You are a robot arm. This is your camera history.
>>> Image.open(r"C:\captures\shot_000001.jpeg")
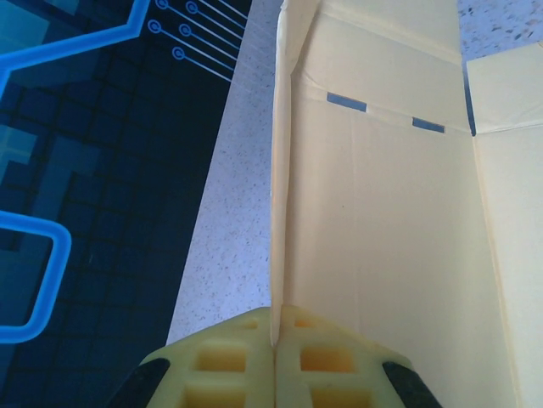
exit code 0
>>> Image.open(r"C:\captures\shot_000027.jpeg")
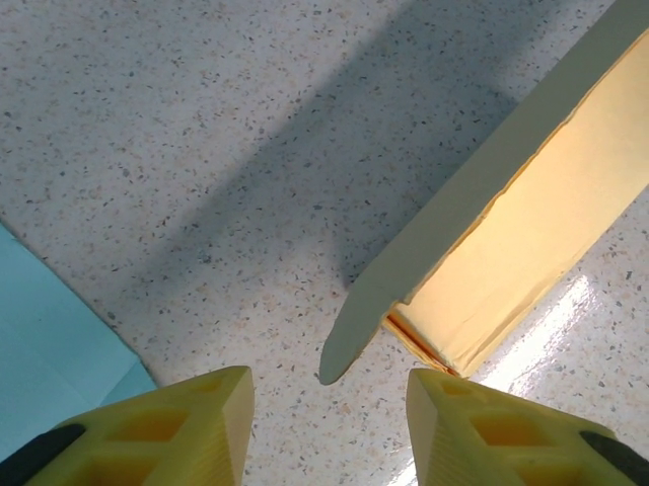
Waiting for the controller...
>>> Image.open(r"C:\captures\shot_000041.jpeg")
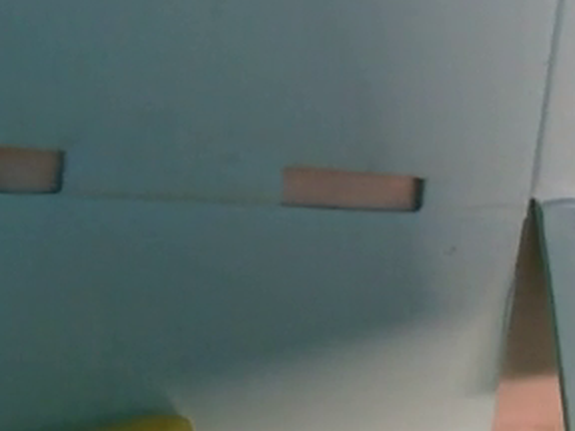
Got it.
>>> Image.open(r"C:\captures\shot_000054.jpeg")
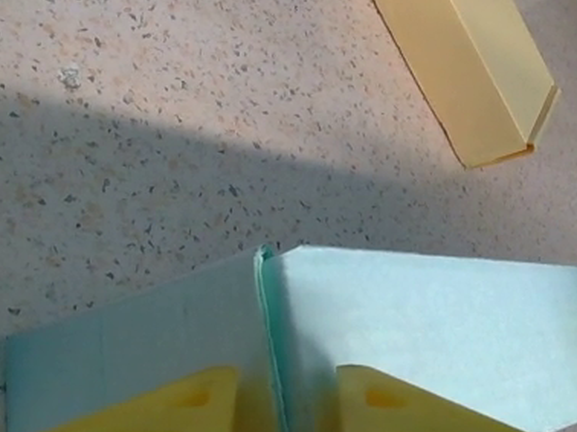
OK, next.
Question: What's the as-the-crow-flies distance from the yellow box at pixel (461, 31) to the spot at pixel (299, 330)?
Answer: About 11.3 inches.

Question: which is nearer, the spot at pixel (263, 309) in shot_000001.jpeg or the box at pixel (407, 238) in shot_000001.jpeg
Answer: The spot at pixel (263, 309) in shot_000001.jpeg is closer.

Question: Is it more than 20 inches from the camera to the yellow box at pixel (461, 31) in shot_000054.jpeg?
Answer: no

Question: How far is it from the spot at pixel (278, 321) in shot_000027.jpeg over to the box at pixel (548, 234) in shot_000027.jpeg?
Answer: The distance is about 5.9 inches.

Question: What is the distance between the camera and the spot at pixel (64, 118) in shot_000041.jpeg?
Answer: The camera is 3.3 inches from the spot at pixel (64, 118) in shot_000041.jpeg.

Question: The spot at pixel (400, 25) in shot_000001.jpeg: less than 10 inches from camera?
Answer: yes

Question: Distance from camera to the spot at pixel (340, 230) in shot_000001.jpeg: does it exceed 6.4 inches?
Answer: no

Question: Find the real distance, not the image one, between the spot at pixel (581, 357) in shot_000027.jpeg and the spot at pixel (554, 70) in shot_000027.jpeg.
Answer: It's about 6.4 inches.

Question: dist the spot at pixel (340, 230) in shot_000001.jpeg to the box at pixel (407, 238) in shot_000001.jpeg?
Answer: Looks like 1.3 inches.

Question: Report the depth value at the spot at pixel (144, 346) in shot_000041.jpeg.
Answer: Close to 3.6 inches.

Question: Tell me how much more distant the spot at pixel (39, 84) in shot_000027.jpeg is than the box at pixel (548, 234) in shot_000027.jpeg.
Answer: That's about 4.8 inches.

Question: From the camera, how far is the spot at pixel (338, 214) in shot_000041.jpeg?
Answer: Somewhere near 3.8 inches.

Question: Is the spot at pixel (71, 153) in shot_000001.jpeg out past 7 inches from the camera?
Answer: yes

